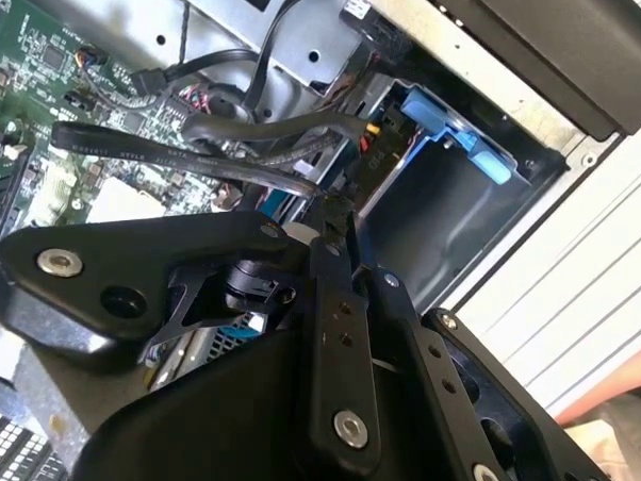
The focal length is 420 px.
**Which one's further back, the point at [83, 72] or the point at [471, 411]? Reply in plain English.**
The point at [83, 72], I'd say.

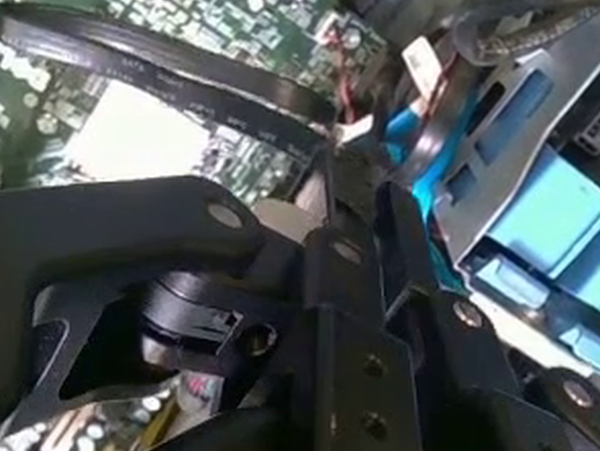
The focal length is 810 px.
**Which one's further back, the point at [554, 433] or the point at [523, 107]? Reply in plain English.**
The point at [523, 107], I'd say.

